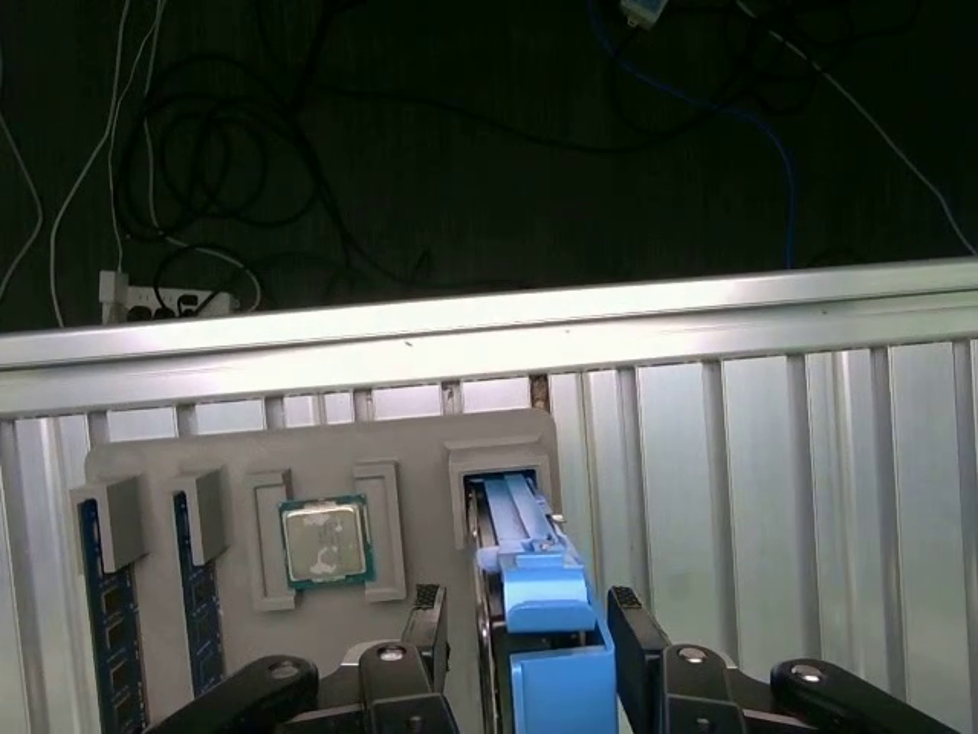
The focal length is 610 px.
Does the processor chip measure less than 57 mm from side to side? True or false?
true
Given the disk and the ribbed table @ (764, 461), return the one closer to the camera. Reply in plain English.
The disk is the nearer one.
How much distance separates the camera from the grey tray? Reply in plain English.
Depth: 259 mm.
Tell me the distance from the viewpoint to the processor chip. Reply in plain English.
About 251 mm from the camera.
